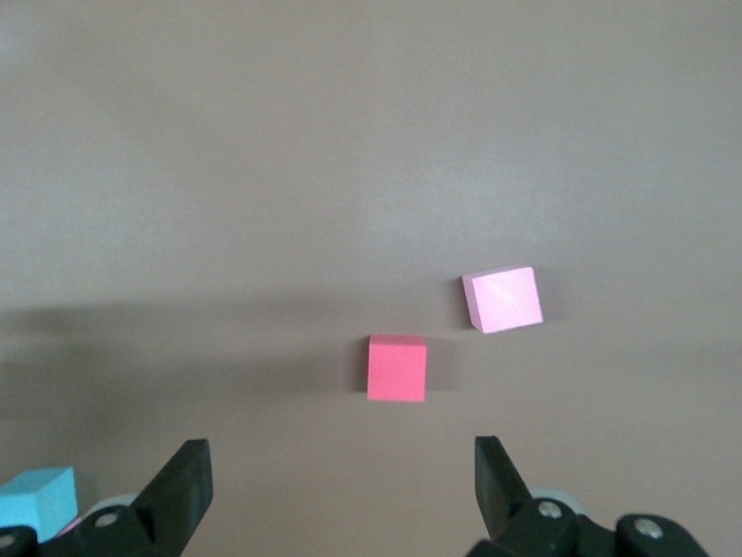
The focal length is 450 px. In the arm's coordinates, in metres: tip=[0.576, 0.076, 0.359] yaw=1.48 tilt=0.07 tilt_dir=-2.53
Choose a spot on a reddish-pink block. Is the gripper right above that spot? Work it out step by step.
Reddish-pink block: at (398, 359)
Going straight down, the gripper lands at: (376, 312)
Gap right in the picture: about 0.025 m
Gap up in the picture: about -0.040 m
Picture right, in the arm's axes = (cos(yaw), sin(yaw)) = (cos(1.48), sin(1.48)) = (0.091, 0.996)
Picture up, in the arm's axes = (-sin(yaw), cos(yaw)) = (-0.996, 0.091)
Move = gap right * picture right + gap up * picture up = 0.025 * (0.091, 0.996) + (-0.040) * (-0.996, 0.091) = (0.042, 0.021) m
New position = tip + move = (0.576, 0.076) + (0.042, 0.021) = (0.618, 0.097) m
Distance to move = sqrt(0.042^2 + 0.021^2) = 0.047 m
Lined up (within 0.02 m)? 0.047 >= 0.02, so no
